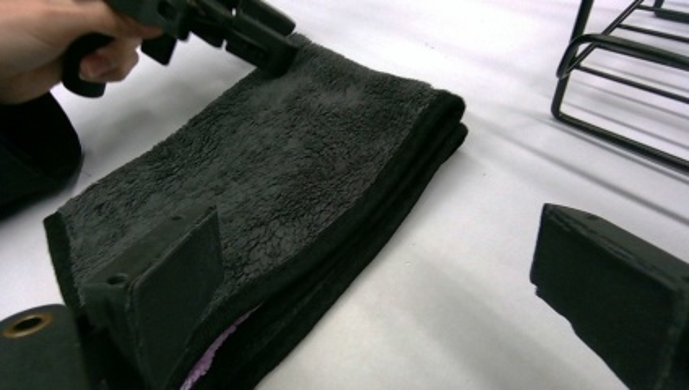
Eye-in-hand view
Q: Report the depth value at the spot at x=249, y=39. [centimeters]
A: 21.2 centimeters
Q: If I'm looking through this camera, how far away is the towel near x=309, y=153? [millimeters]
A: 181 millimeters
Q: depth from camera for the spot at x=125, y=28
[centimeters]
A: 20.3 centimeters
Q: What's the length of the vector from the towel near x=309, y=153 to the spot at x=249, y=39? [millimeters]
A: 88 millimeters
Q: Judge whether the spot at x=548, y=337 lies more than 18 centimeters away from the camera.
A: no
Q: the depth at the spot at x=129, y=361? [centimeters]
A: 6.1 centimeters
